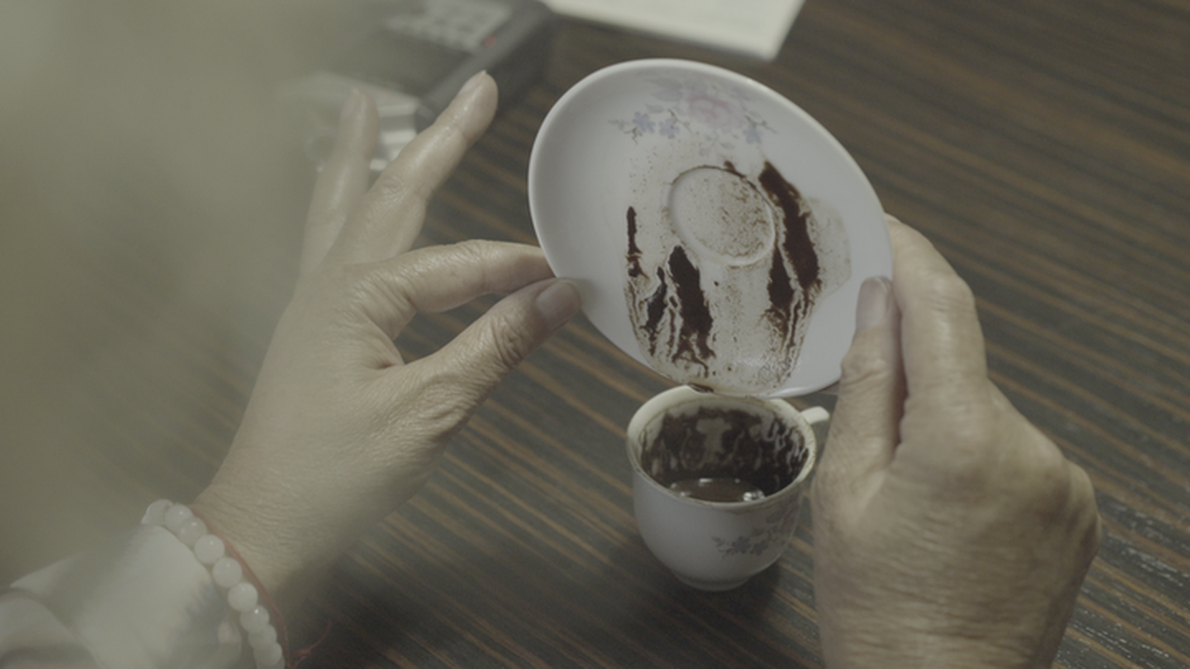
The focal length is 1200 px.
### Looking at the white porcelain cup at x=721, y=479, how wide is it, in metres? Leave out the unit.
0.061

### With the gripper opened to 0.05 metres, will the white saucer at x=708, y=225 fit between the fingers?
No.

### Between the white saucer at x=708, y=225 and the white porcelain cup at x=721, y=479, what's closest to the camera?
white saucer

